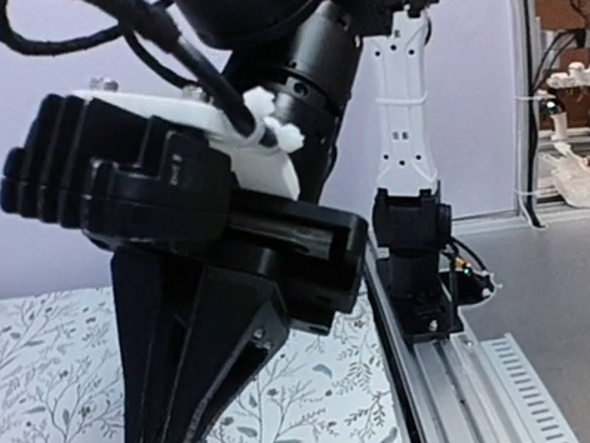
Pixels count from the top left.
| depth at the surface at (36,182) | 86 mm. |
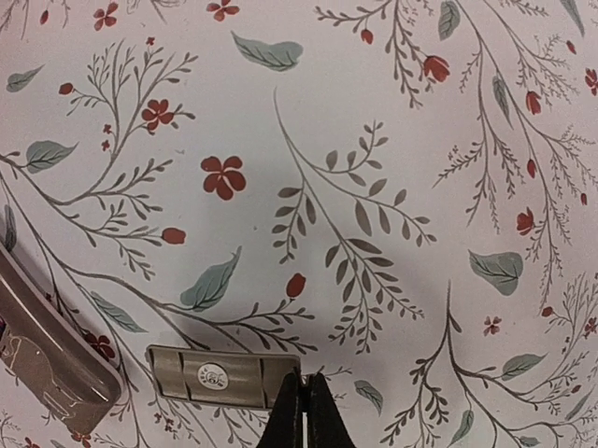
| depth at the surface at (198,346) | 118 mm. |
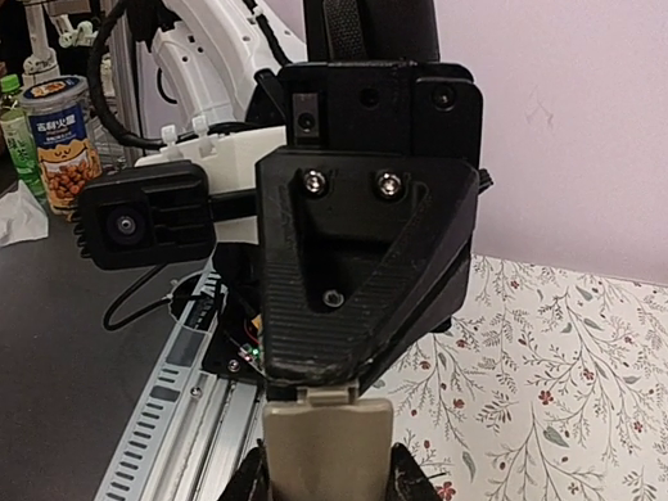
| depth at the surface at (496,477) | 352 mm. |
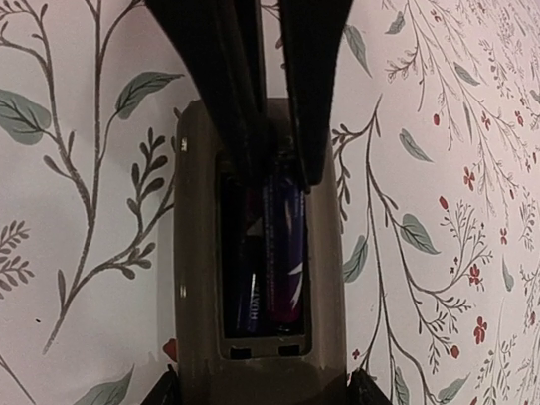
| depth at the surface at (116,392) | 88 mm. |
